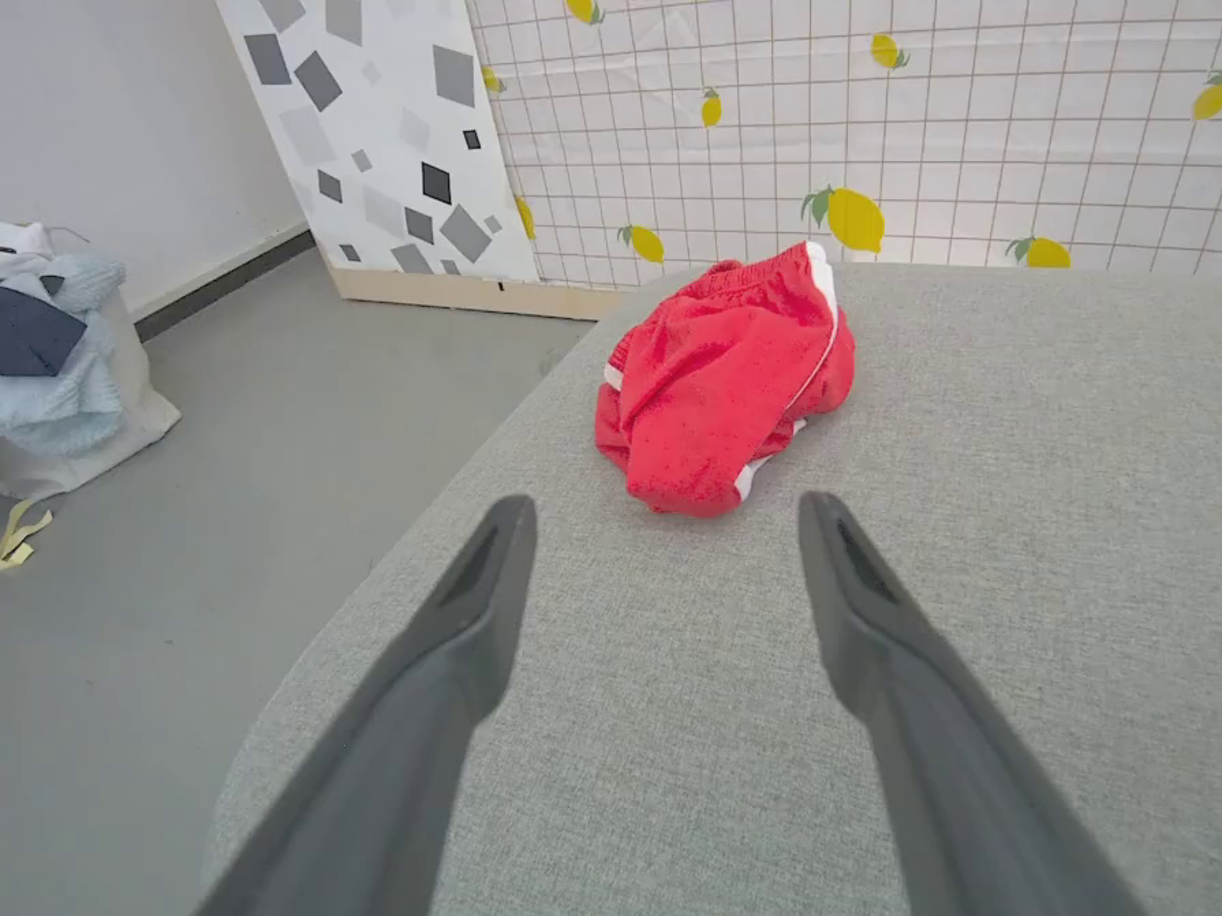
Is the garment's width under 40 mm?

No.

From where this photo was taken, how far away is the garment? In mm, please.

297 mm.

